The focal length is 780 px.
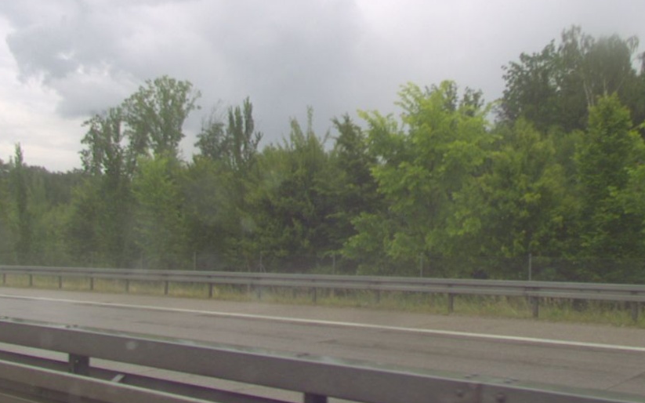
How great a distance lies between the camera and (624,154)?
18.7 m

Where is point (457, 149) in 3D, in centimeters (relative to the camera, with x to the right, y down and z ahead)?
(349, -130, 2041)

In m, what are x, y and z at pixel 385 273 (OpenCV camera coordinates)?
(1.80, 1.98, 22.12)

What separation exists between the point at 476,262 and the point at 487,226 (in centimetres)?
95

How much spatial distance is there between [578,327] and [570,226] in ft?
15.6

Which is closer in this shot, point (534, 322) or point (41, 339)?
point (41, 339)

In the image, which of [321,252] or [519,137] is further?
[321,252]

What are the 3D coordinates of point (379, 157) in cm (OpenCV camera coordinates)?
(174, -130, 2387)

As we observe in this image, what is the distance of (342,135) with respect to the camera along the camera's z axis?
24.0 m

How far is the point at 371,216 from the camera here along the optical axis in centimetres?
2411

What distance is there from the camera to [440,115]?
21.7m

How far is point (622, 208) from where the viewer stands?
1844 centimetres

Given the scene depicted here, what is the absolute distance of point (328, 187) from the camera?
78.6ft

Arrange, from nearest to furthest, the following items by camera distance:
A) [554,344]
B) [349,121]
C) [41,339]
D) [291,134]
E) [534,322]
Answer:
[554,344] < [41,339] < [534,322] < [349,121] < [291,134]

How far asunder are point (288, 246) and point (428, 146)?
550cm

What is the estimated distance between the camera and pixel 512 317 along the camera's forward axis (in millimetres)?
17383

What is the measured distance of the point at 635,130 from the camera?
18735 mm

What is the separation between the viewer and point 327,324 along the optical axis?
51.7ft

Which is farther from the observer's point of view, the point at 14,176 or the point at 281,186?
the point at 14,176

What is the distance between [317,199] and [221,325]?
31.1ft

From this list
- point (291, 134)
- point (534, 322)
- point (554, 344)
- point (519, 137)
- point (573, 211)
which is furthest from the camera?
point (291, 134)

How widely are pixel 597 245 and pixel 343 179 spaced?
9426 millimetres

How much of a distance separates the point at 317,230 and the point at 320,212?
58 cm
